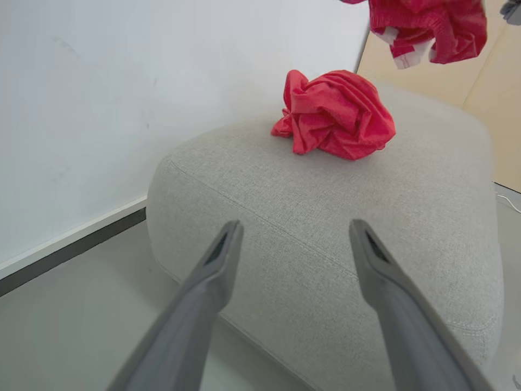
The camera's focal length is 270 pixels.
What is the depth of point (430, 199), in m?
0.40
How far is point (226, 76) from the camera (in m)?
0.74
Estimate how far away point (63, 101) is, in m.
0.45
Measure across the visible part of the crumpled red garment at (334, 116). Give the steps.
Actual size ≈ 12.9 cm
Edges: (331, 154), (340, 70)
Apparent size = sqrt((340 - 331)^2 + (154 - 70)^2) = 84 px
